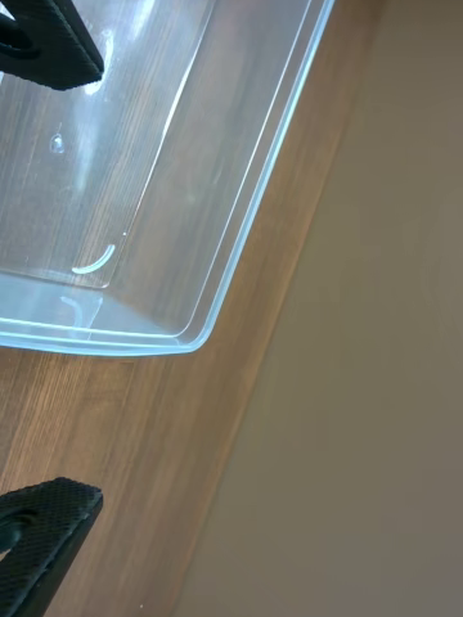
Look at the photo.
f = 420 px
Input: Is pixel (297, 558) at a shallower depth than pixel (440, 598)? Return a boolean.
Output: false
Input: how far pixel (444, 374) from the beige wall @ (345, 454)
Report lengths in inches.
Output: I get 6.5 in.
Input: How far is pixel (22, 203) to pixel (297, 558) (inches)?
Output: I get 22.4 in.
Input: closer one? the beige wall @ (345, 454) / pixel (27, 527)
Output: Pixel (27, 527), by the look of it.
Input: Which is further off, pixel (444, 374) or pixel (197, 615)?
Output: The more distant is pixel (197, 615).
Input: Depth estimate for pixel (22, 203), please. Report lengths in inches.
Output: It's about 9.8 in away.
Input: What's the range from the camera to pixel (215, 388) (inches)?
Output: The camera is 21.2 in from pixel (215, 388).
